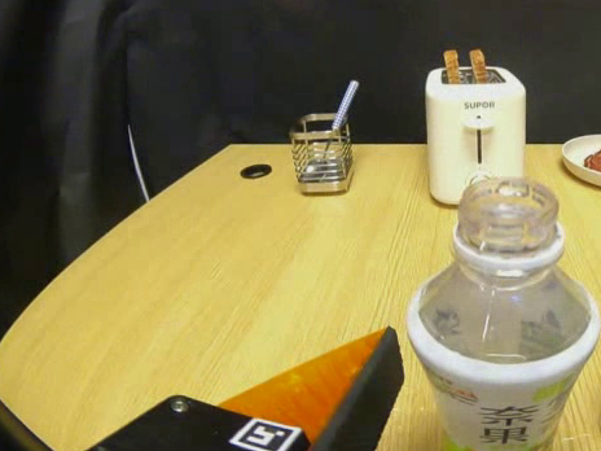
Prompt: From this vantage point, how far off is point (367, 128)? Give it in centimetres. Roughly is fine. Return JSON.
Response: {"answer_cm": 77}

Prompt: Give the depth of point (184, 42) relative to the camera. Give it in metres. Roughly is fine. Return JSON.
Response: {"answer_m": 0.83}

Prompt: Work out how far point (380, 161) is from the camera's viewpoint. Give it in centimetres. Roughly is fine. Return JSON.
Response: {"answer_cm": 61}

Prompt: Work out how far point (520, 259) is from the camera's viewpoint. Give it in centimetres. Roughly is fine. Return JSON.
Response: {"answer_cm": 10}

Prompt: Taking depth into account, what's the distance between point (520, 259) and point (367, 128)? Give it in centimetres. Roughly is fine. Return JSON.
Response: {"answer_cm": 70}

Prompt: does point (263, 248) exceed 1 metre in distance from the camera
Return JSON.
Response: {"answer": false}

